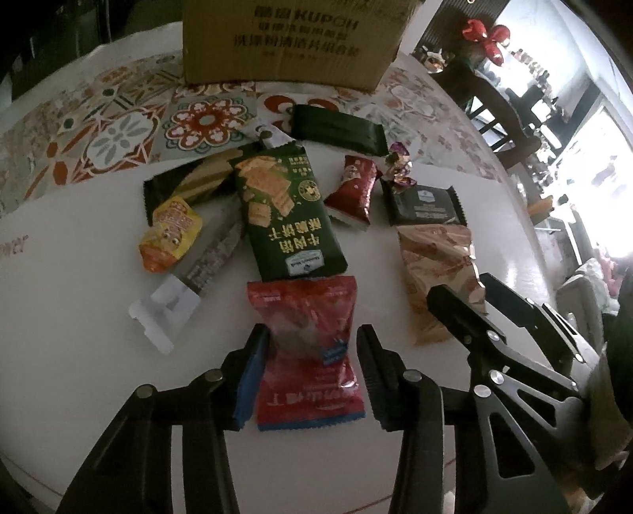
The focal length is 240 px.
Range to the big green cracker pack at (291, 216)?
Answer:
130 mm
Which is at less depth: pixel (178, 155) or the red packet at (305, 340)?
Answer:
the red packet at (305, 340)
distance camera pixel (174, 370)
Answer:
106 mm
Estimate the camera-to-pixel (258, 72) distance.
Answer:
192 mm
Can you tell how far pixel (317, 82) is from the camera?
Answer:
222 mm
